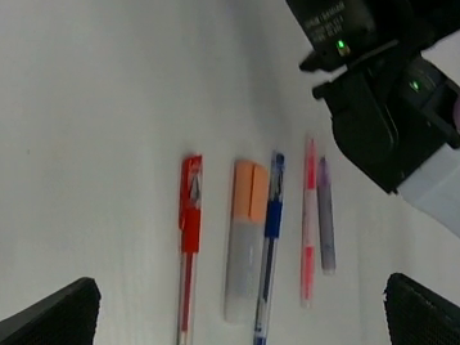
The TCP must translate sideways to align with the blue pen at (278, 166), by 29 millimetres to the right.
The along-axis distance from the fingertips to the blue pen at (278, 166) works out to 211 millimetres.
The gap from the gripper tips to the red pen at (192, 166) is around 196 millimetres.
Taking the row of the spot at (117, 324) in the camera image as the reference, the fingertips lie above it.
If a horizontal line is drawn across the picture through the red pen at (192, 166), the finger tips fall below it.
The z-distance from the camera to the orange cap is 362 millimetres.
